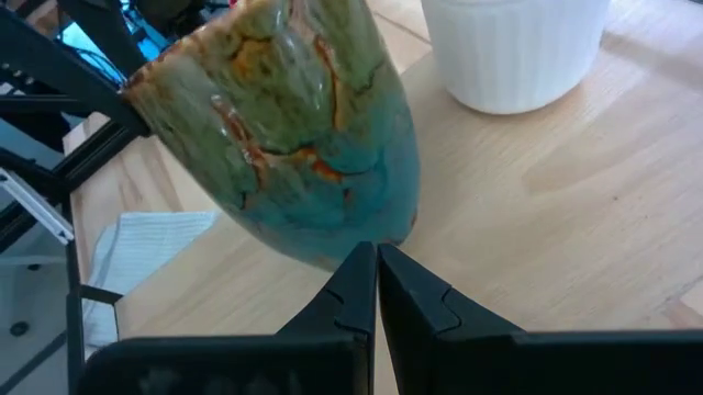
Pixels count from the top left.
<question>Looking at a see-through print of this image from behind, is the glazed mug at <269, 98> to the right or left of the white mug at <513, 45>?</question>
<answer>right</answer>
<question>If this photo were printed as a transparency, would the white mug at <513, 45> appear on the right or left when viewed face-down?</question>
<answer>left</answer>
